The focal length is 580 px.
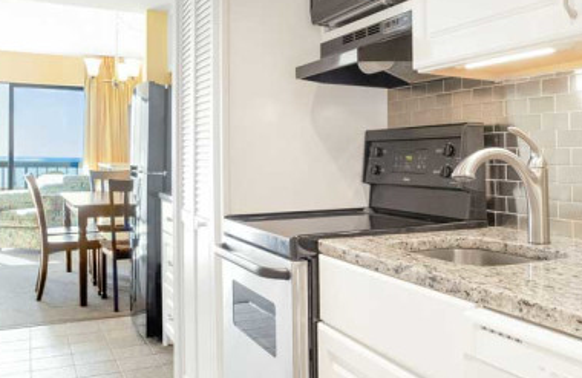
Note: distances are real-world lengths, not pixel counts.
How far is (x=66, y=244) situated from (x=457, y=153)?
4006mm

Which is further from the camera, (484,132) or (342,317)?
(484,132)

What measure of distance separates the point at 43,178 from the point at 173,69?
18.4 feet

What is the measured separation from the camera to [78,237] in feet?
16.7

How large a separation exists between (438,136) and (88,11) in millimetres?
4482

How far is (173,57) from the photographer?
2956mm

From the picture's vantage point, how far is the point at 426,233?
1.66 meters

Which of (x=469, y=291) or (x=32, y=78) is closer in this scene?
(x=469, y=291)

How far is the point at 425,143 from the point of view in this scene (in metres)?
2.04

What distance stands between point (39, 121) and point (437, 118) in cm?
764

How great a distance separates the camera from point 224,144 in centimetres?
220

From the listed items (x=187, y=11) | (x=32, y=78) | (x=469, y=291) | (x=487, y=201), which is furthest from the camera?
(x=32, y=78)

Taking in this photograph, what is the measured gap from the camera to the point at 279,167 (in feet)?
7.52

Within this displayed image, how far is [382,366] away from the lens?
1.30 metres

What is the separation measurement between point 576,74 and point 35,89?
324 inches

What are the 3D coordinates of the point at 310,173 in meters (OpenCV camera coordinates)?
(0.09, -0.06, 2.33)

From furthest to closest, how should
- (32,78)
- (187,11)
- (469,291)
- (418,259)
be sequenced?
(32,78)
(187,11)
(418,259)
(469,291)

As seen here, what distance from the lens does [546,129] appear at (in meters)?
1.63

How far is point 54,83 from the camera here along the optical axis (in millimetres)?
8225

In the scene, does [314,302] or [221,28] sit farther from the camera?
[221,28]

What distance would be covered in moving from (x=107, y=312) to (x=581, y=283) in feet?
13.8

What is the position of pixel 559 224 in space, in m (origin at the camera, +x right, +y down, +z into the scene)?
(0.77, 0.10, 1.58)

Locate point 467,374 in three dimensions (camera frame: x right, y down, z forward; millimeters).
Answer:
(315, 328, 1005)
